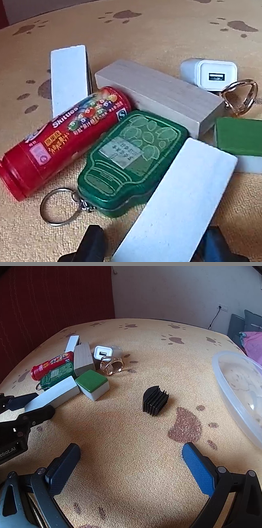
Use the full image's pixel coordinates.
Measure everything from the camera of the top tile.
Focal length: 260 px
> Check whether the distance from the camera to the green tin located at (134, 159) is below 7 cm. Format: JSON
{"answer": false}
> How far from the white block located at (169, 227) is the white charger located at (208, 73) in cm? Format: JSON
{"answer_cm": 10.7}
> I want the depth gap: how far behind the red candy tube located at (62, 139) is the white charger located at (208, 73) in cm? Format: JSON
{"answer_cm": 2.4}
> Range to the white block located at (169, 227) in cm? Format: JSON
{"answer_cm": 10.9}
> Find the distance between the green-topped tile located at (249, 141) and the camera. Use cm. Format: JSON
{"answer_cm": 13.7}
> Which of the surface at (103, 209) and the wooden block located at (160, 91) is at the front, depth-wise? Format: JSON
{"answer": "surface at (103, 209)"}
